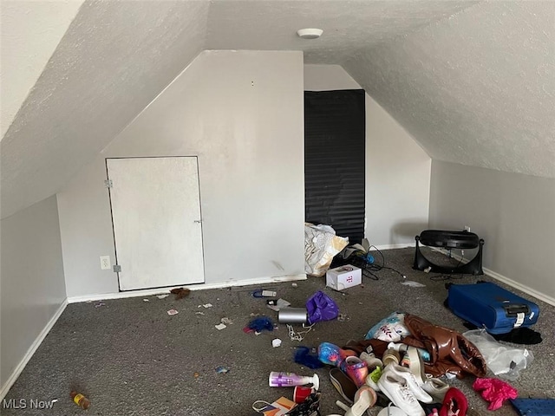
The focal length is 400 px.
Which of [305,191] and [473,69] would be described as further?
[305,191]

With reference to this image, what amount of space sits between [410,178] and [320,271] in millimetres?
1731

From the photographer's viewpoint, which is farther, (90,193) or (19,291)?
(90,193)

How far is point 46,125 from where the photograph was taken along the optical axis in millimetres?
1651

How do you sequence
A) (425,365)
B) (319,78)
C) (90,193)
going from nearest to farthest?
(425,365)
(90,193)
(319,78)

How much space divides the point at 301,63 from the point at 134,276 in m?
2.43

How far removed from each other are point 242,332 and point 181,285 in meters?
1.03

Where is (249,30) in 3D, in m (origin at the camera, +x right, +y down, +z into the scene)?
(-0.20, -1.26, 2.82)

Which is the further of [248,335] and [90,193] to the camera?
[90,193]

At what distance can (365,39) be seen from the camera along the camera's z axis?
3090mm

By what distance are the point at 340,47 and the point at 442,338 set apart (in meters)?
2.44

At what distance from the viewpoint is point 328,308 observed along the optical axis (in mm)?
3025

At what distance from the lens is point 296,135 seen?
3.67 meters

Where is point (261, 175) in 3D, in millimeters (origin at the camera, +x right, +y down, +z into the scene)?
(-148, -300, 3666)

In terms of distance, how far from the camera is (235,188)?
3637 mm

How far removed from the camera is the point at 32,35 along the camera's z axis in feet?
3.59

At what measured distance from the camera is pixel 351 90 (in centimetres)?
445

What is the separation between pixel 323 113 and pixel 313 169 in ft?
2.07

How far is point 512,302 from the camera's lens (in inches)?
108

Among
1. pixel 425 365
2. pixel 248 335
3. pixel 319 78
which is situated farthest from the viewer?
pixel 319 78

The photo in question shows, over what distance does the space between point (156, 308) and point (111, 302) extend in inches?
18.4

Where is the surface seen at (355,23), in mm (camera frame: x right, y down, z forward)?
(519, -1233, 2662)

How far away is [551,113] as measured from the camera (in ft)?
8.22
